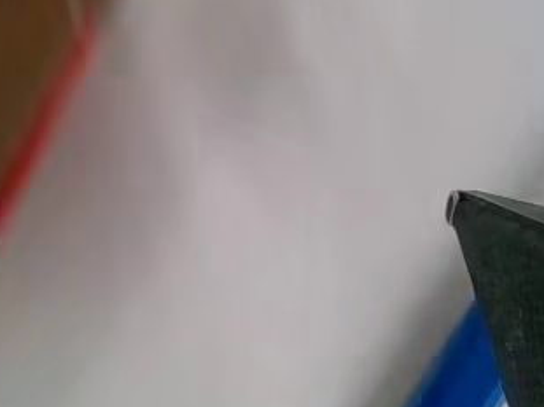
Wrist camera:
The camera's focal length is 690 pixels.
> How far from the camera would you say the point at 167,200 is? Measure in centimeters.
I'd estimate 16.5 centimeters.
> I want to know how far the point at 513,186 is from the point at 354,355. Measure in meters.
They're about 0.055 meters apart.
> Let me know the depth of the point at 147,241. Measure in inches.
Somewhere near 6.4 inches.
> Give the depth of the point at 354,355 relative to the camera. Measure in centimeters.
It's 16.4 centimeters away.
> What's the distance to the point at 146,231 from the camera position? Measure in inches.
Its depth is about 6.4 inches.
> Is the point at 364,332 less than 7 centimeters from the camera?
No
